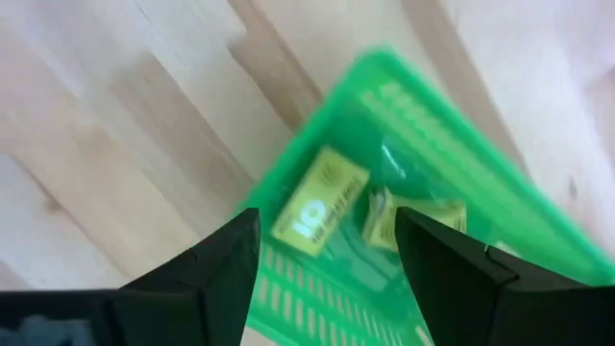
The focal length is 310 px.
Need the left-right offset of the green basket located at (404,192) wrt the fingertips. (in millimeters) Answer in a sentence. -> The arm's lateral step to align the jaws with the green basket located at (404,192) is 44 mm to the right.
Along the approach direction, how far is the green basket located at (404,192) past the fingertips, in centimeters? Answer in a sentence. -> The gripper's remaining advance to be level with the green basket located at (404,192) is 6.4 cm.
